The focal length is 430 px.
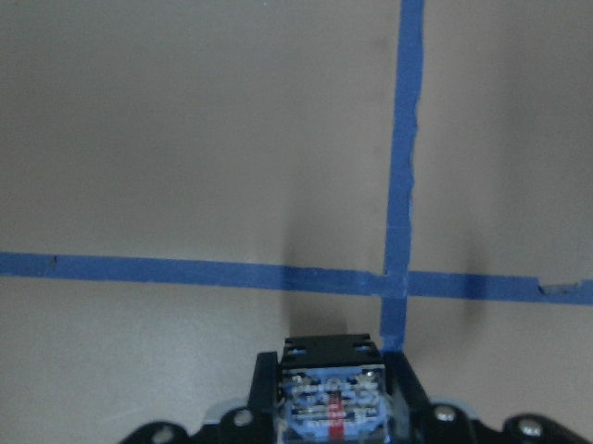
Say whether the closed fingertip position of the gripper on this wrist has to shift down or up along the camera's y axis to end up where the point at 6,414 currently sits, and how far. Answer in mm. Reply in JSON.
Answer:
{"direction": "down", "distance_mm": 24}

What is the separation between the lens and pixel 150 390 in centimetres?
17.7

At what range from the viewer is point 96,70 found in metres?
0.172

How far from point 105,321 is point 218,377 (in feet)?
0.171

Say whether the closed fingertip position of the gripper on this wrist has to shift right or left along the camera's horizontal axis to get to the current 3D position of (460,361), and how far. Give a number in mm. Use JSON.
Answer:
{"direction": "right", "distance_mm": 51}

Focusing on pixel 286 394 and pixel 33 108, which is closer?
pixel 286 394

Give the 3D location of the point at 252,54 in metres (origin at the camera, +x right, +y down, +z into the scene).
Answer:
(-0.018, -0.066, 0.167)

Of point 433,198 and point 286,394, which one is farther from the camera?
point 433,198

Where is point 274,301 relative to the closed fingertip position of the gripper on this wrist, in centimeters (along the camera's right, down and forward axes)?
(-2.1, -2.7, 1.1)

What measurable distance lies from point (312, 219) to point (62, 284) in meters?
0.107

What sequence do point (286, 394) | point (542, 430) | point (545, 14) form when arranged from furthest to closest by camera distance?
point (545, 14) > point (286, 394) > point (542, 430)

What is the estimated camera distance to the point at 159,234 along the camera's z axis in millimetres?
173

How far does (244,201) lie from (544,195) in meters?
0.115

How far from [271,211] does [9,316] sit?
11.9 cm

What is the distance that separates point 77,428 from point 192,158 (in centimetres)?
12.4

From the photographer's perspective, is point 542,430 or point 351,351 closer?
point 542,430

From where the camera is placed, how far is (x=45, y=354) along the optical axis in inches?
7.07

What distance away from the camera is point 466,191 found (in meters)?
0.164

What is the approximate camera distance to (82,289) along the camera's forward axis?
0.580ft

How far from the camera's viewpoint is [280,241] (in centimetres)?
17.0

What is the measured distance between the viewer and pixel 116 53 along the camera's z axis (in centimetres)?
17.1

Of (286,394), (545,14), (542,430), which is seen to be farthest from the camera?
(545,14)

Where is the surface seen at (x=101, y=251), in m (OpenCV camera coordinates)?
(-0.080, 0.011, 0.175)

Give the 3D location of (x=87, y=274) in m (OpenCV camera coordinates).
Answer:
(-0.086, 0.021, 0.176)

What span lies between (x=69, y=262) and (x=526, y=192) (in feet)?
0.600

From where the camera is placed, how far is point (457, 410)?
11.3 centimetres

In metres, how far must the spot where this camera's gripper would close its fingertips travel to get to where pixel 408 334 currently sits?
0.035
